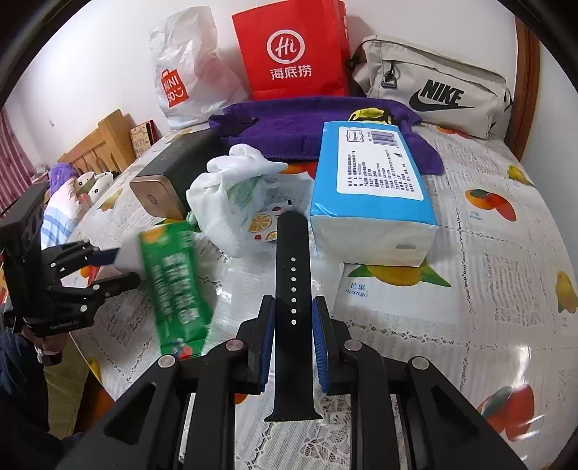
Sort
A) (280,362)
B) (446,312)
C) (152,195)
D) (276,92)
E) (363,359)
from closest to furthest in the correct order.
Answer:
(363,359) < (280,362) < (446,312) < (152,195) < (276,92)

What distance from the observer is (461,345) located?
0.384 feet

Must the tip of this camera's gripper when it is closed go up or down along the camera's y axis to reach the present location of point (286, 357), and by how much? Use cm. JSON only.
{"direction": "down", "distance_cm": 1.9}

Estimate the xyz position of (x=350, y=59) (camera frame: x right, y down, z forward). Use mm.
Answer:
(129, -425, 363)

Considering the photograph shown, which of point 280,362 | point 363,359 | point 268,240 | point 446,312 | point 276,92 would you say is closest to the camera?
point 363,359

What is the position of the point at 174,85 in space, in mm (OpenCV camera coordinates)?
(-284, -384, 371)

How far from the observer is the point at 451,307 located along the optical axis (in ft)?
0.450

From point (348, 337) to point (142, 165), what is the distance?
54.0cm

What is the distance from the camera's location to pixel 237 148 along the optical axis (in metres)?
0.225

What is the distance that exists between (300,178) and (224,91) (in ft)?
1.225

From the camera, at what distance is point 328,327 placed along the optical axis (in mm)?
91

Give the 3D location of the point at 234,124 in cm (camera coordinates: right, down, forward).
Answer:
(-11.8, -24.3, 38.8)

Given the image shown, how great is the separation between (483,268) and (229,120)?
18.46 inches

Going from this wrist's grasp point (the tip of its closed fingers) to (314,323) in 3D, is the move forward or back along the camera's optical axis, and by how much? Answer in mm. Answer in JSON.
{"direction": "back", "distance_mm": 26}

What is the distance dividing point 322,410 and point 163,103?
2.287ft

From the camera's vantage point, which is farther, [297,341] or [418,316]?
[418,316]

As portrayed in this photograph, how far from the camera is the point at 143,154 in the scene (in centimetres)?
45.1

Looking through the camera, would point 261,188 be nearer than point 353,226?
No

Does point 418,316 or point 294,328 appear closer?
point 294,328

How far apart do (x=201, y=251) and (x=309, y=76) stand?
0.421 m

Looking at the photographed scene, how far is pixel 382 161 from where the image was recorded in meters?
0.165

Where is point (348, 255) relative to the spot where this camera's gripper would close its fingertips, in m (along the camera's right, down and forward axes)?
(0.041, -0.030, 0.038)

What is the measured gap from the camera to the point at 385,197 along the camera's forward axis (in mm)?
139

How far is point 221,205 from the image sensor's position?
16.0 centimetres

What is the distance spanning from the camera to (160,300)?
160 millimetres

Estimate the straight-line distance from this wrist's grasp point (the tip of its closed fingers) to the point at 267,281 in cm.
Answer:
5.4

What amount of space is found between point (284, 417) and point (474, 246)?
0.217 m
